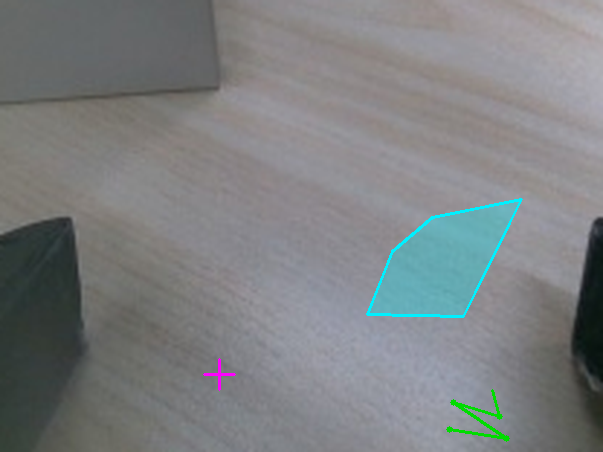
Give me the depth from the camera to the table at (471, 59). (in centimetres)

13.8

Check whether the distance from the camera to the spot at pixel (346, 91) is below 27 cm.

yep

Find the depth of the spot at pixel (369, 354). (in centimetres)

10.8

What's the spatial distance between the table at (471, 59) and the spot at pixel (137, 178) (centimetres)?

7.6

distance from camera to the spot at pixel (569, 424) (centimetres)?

10.4

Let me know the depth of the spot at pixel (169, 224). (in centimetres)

11.8

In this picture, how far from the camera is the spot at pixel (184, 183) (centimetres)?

12.2

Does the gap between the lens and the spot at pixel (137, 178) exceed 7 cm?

yep

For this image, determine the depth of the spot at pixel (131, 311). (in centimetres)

11.0

